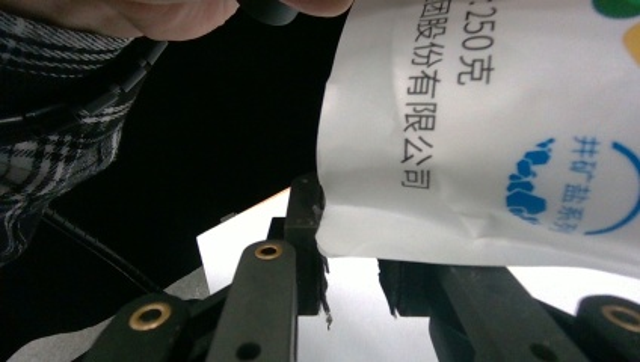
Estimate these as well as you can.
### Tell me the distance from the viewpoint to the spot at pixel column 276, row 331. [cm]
5.3

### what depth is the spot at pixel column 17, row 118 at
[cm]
14.0

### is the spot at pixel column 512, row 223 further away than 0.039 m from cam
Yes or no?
yes

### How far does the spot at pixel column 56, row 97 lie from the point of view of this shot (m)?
0.146

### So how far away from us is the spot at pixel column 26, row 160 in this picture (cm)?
16.3

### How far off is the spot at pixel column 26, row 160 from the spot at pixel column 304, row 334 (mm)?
190

